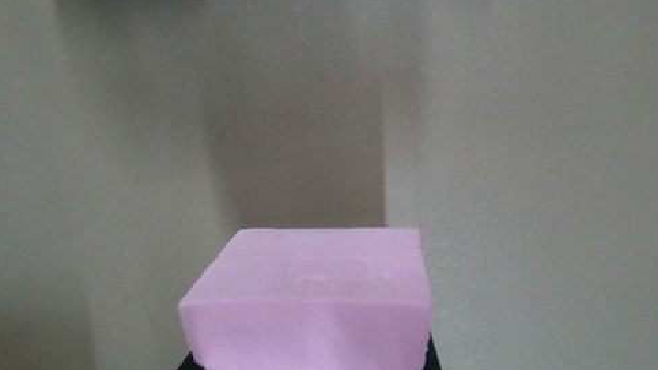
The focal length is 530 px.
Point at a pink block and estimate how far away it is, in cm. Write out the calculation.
Position in the image: (307, 321)
Endpoints: (196, 361), (423, 361)
Size in pixels = 423 − 196 = 227 px
Real size ≈ 5.7 cm
Distance from the camera = focal length × real size / size in pixels = 530 × 5.7 / 227 = 13.3 cm
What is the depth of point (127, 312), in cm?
24.4
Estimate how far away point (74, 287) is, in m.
0.242
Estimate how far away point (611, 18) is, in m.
0.220
